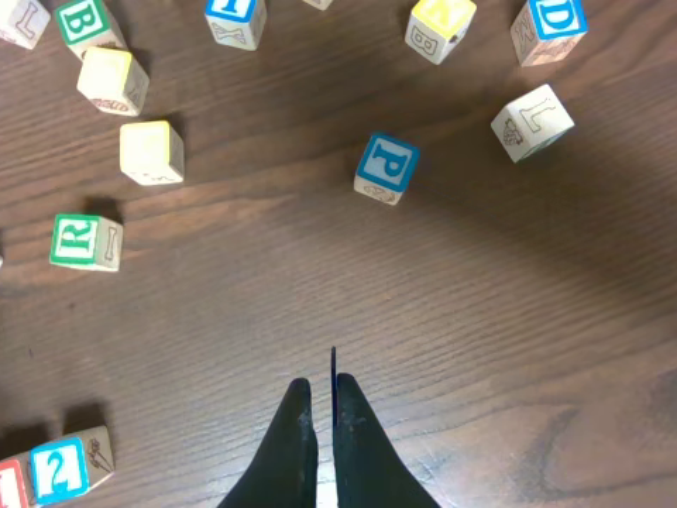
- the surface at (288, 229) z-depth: 293 millimeters.
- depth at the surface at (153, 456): 271 millimeters.
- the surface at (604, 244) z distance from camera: 295 millimeters.
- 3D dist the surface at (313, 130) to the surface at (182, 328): 154 millimeters.
